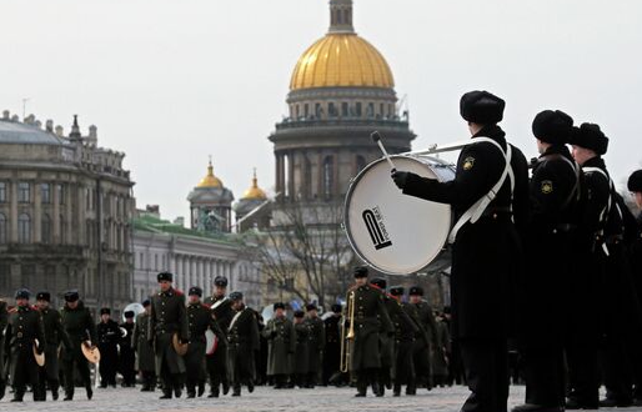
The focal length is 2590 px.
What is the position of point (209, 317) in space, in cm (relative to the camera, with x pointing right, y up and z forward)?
(-143, -143, 3323)

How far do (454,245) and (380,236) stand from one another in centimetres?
52

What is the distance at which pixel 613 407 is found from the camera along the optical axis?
19804 mm

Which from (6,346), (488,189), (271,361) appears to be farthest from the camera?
(271,361)

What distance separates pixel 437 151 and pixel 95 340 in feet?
56.9

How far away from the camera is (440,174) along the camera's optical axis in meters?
16.6

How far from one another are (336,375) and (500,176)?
30.2 meters

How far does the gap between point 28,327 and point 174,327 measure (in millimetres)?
1785

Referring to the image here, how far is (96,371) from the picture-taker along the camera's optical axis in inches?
1783

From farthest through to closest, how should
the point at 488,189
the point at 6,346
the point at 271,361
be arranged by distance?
the point at 271,361 → the point at 6,346 → the point at 488,189

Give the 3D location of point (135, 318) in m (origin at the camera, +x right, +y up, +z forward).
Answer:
(-3.18, -1.94, 44.45)

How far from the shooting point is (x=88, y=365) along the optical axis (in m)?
33.2

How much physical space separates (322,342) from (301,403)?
20553 millimetres

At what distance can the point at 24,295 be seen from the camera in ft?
103

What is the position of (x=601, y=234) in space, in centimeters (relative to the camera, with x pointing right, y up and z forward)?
(206, -21, 1901)

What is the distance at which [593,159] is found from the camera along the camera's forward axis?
1948 centimetres

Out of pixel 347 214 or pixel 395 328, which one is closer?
pixel 347 214

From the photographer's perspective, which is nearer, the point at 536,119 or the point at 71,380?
the point at 536,119

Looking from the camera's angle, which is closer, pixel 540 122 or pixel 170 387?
pixel 540 122

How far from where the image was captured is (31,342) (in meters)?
31.1

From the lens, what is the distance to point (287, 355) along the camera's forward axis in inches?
1771

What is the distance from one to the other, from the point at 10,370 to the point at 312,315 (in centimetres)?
1685

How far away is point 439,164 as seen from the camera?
16.8 metres
